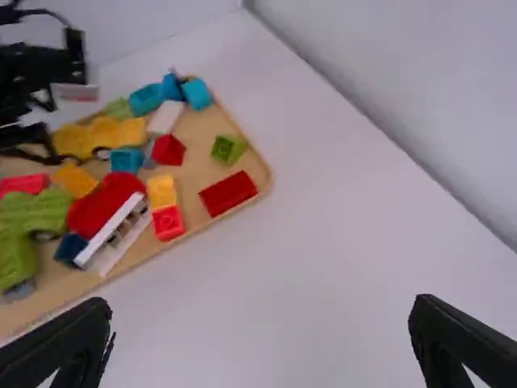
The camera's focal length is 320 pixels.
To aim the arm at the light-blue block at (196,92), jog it 9.6 centimeters to the left and 0.8 centimeters up.
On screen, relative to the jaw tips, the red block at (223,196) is higher.
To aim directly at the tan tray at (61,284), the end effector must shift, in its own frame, down.
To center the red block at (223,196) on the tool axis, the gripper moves 4.5 centimeters to the left and 9.1 centimeters down.
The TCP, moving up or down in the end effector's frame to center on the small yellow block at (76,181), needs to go 8.5 centimeters down.
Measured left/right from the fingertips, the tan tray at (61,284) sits 22.9 centimeters to the left.
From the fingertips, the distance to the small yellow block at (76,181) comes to 39.5 centimeters.
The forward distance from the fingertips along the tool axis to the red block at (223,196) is 27.2 centimeters.
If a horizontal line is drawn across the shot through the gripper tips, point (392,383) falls below it.
